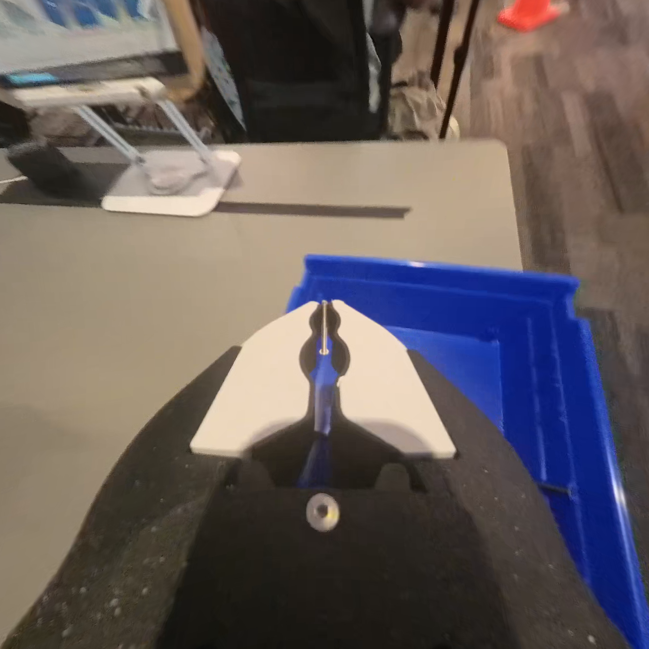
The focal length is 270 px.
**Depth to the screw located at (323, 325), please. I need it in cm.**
The camera is 12.5 cm from the screw located at (323, 325).

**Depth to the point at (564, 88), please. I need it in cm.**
The camera is 164.4 cm from the point at (564, 88).

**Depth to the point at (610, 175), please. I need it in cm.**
The camera is 130.1 cm from the point at (610, 175).

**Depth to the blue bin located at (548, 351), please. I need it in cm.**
The camera is 21.3 cm from the blue bin located at (548, 351).

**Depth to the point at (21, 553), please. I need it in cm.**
The camera is 26.3 cm from the point at (21, 553).

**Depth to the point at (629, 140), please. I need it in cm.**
The camera is 138.3 cm from the point at (629, 140).

